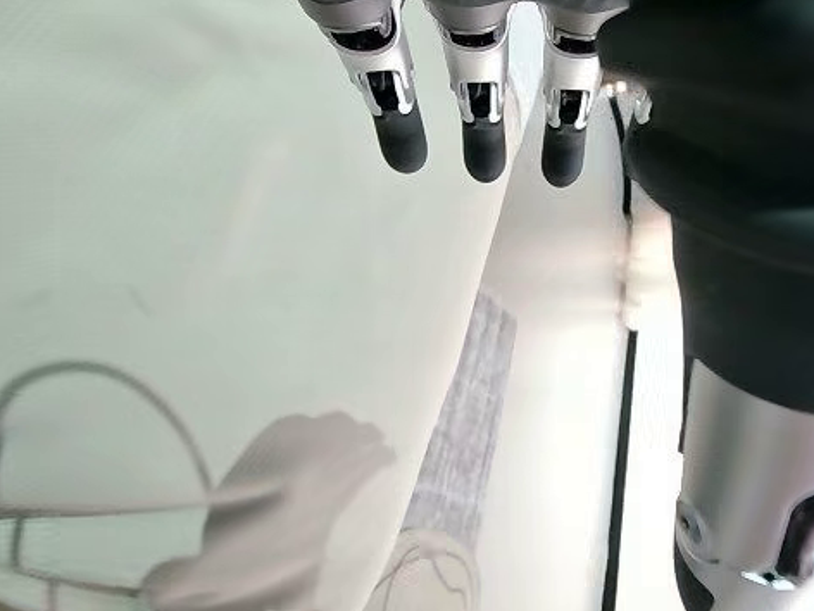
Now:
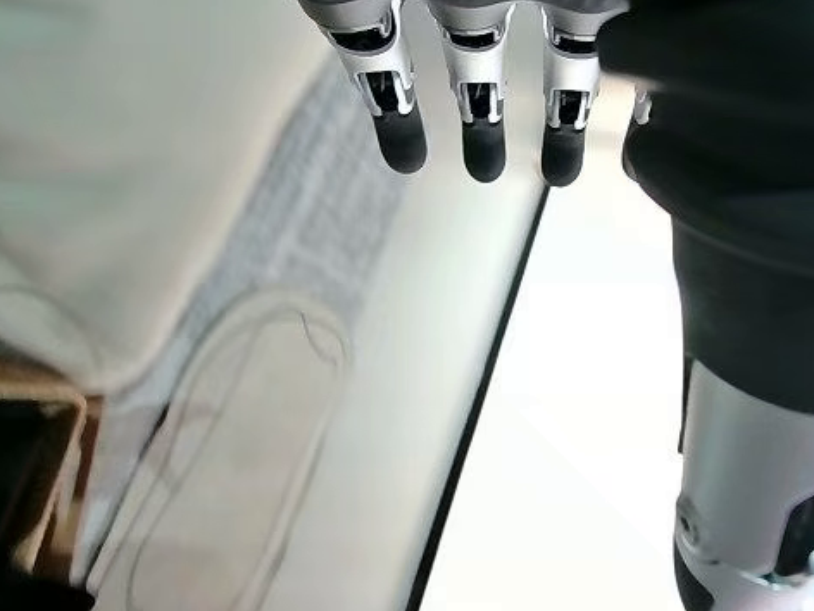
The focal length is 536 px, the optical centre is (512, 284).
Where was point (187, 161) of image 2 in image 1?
[356, 549]
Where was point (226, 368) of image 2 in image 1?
out of view
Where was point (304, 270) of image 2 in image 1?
[426, 502]
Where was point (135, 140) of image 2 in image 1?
[316, 556]
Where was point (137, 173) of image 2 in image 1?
[316, 578]
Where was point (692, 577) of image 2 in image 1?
on the gripper
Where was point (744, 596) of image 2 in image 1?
on the gripper
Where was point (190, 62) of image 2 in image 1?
[360, 475]
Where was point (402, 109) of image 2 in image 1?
on the gripper
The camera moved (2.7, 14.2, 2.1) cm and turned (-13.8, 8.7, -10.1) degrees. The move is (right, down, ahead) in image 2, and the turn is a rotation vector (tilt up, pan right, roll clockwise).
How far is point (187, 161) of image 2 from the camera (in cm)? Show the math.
In image 1: (356, 549)
Lens distortion: small
With the camera's turn undone = (356, 549) rotated by (13.8, -8.7, 10.1) degrees = (246, 377)
Shift in y = 377 − 161 = 216 px
Pixels from centre = 377 − 284 = 93 px
Depth = (focal length × move down − pixels from centre × move ahead) / shift = (536 × 14.2 − 93 × 2.1) / 216 = (7611.2 − 195.3) / 216 = 7415.9 / 216 = 34.3 cm
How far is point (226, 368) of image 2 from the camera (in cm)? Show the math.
In image 1: out of view, so can't triangulate
Depth by eye ≈ 88.3 cm
